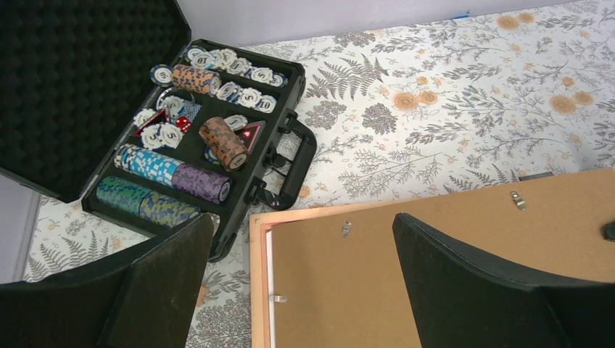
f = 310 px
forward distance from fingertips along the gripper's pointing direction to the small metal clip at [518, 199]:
5 in
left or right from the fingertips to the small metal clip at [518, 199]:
right
